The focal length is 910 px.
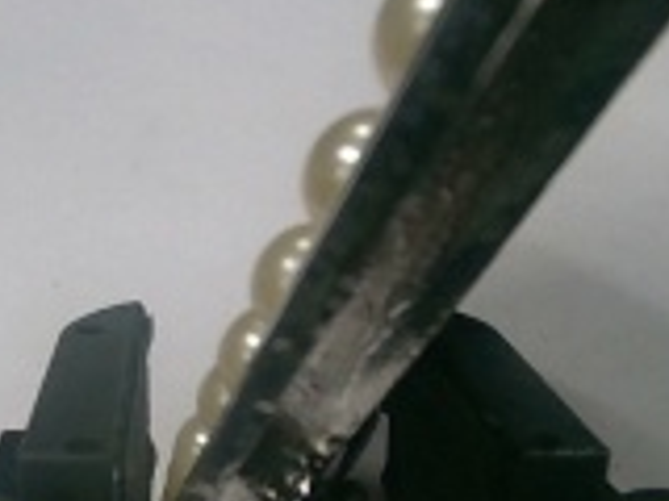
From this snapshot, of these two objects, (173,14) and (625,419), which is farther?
(173,14)

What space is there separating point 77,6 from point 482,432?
0.805 ft

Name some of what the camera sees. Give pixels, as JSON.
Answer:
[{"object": "mirror", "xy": [478, 89]}]

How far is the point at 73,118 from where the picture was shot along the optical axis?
0.243m

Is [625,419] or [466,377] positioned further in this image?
[625,419]

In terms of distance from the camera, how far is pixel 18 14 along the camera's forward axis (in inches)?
11.16

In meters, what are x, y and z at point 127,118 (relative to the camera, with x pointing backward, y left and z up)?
(-0.241, 0.056, 0.035)

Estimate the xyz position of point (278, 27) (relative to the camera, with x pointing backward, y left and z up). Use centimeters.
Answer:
(-26.9, 1.7, 6.4)

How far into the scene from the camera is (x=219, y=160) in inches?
8.95

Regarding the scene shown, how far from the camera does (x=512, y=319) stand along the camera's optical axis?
188 mm

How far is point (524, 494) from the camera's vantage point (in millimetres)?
75

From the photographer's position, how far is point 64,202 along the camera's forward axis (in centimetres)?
21.8

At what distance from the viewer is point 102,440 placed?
0.073 meters

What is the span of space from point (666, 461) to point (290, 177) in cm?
10.4

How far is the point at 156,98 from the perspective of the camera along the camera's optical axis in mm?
248

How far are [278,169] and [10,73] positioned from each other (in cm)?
9.5

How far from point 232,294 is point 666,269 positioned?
3.49 inches

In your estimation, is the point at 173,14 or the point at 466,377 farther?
the point at 173,14
